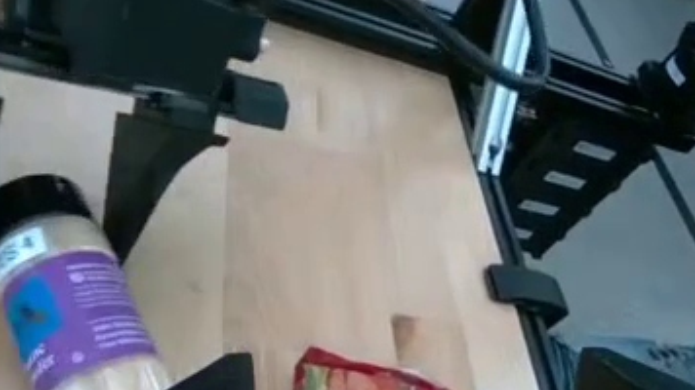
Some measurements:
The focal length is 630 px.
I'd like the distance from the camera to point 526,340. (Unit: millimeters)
369 mm
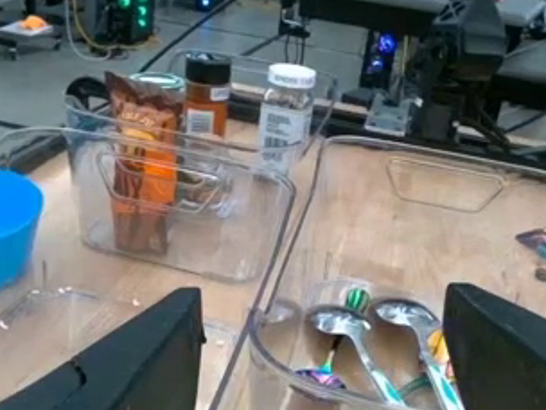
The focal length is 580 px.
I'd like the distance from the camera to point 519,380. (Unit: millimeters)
80 mm
